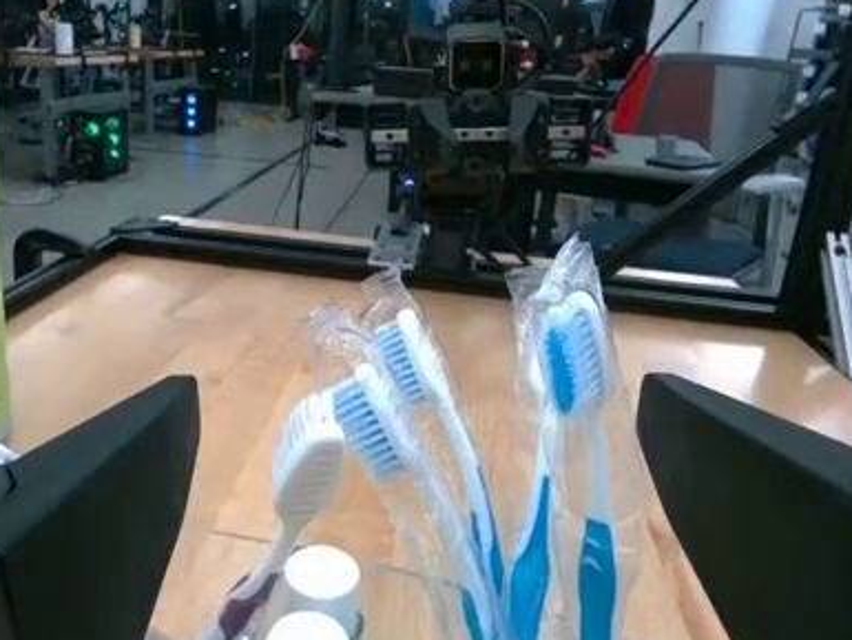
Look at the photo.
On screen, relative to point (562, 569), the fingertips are higher.
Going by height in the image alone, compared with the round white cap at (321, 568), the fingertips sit higher.
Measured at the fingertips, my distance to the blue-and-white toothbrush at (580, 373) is 71 mm.
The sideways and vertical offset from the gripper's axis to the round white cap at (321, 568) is 18 mm left and 100 mm down.
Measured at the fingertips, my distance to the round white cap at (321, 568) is 125 mm.
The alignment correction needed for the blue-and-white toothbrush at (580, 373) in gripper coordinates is 43 mm right and 23 mm down.
